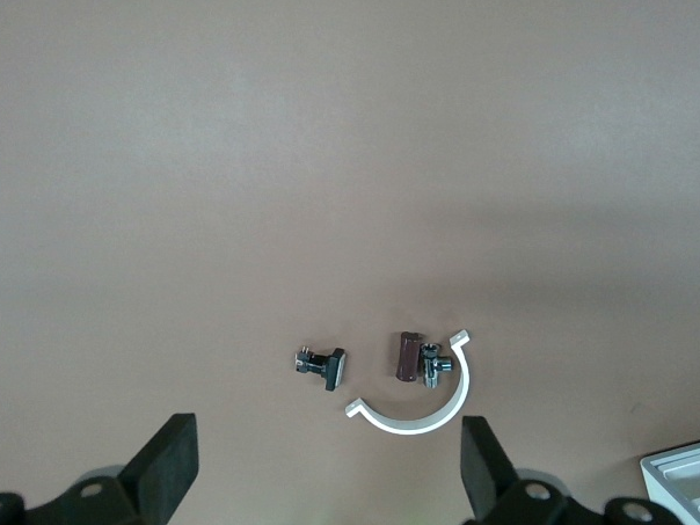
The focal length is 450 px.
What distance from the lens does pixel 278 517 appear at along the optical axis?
67.8 cm

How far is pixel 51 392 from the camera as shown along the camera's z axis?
0.650m

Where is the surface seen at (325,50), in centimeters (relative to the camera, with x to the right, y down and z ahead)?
(-2.9, -25.2, 53.8)

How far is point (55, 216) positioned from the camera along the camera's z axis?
0.596 metres

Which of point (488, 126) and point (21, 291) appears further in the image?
point (21, 291)

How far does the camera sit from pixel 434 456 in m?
0.645

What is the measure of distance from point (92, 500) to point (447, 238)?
0.519 metres

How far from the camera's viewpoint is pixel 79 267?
0.609m

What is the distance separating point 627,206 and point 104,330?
0.716 meters

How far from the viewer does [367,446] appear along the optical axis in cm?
64.6

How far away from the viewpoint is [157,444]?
0.420 feet

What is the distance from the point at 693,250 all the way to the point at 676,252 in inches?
0.86

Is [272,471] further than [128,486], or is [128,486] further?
[272,471]

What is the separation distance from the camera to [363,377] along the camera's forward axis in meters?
0.624

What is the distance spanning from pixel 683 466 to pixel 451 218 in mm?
475

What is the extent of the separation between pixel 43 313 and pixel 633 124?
812 millimetres

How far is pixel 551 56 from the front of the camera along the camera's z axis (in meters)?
0.528

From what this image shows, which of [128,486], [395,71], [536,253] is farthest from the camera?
[536,253]

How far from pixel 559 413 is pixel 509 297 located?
0.621ft

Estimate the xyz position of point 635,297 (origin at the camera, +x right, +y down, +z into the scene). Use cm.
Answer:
(37.9, 4.6, 58.3)

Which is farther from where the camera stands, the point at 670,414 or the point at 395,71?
the point at 670,414

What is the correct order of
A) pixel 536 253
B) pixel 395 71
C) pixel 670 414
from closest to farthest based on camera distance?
pixel 395 71 → pixel 536 253 → pixel 670 414

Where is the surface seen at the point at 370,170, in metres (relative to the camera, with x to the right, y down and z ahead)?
(0.026, -0.115, 0.566)
